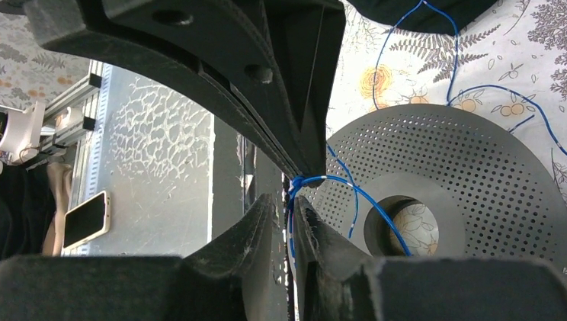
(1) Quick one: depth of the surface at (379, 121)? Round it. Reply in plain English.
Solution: Depth: 11 inches.
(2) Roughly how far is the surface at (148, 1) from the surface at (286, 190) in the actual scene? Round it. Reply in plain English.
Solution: Just about 13 inches.
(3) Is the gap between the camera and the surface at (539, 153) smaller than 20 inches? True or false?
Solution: true
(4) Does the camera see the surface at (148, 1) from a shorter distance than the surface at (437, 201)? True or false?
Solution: true
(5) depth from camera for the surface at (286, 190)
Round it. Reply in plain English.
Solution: Looks like 15 inches.
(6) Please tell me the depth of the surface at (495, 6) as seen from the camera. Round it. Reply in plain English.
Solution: Close to 12 inches.
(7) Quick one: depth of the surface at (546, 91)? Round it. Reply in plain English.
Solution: About 10 inches.
